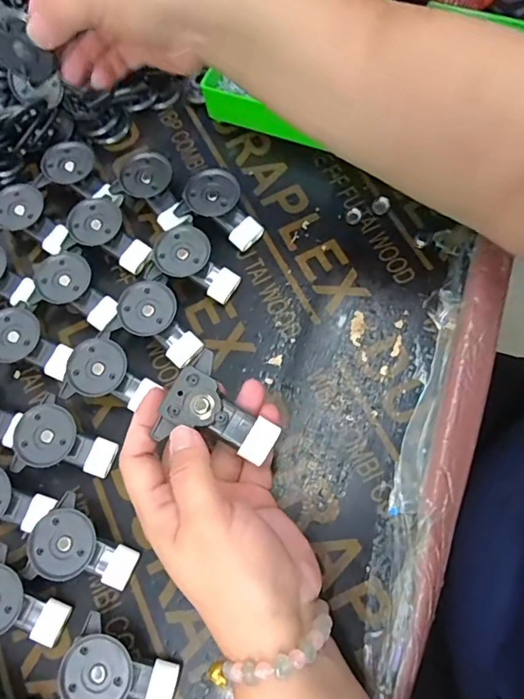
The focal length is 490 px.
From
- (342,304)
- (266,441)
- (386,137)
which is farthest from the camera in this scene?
(342,304)

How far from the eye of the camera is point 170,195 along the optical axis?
41.5 cm

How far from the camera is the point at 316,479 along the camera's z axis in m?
0.34

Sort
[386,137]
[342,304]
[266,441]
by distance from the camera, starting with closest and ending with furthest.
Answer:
[266,441]
[386,137]
[342,304]

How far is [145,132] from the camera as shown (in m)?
0.47

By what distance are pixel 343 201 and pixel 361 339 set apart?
12.5cm

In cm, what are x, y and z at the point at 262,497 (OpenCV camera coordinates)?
(0.0, 8.8, 28.2)

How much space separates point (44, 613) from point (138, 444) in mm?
137

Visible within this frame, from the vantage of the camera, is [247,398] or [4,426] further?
[4,426]

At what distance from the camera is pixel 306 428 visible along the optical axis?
1.144 feet

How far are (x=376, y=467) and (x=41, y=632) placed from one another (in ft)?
0.81

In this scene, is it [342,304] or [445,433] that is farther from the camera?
[342,304]

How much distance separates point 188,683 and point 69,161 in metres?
0.41

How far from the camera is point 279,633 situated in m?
0.21

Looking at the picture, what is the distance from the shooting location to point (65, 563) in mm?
295

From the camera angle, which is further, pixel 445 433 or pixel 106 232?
pixel 106 232

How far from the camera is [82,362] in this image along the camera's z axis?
34.9cm

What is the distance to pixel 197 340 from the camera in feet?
1.21

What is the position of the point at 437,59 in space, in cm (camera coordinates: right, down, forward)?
(9.5, -15.6, 28.6)

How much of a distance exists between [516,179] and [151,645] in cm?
36.0

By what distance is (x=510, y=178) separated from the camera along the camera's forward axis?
0.982 feet

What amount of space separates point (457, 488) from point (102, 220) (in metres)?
0.33

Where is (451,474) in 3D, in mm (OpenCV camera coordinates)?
(126, 85, 326)
